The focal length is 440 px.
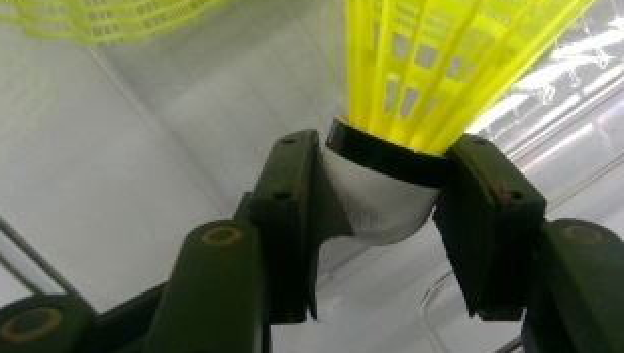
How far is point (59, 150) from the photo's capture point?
0.131 metres

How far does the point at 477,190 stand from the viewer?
0.271 feet

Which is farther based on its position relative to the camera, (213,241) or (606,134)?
(606,134)

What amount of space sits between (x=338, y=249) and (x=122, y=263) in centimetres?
6.7

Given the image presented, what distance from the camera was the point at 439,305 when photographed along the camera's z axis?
150mm

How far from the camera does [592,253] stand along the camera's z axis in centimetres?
6.7

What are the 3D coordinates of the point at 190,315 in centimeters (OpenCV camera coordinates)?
(-1.6, 1.9, 6.1)

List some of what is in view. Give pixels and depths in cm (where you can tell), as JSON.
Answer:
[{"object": "white cork", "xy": [374, 200], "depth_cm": 9.3}, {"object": "yellow shuttlecock", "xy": [455, 35]}]

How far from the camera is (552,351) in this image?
0.068m

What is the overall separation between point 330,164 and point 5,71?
3.65 inches

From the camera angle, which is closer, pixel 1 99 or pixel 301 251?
pixel 301 251

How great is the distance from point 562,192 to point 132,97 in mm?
139

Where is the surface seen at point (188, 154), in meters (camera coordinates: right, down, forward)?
(-0.036, -0.006, 0.133)

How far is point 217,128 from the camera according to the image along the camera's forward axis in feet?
0.432

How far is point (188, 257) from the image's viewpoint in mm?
73

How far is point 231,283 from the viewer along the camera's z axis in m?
0.067

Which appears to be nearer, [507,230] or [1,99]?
[507,230]
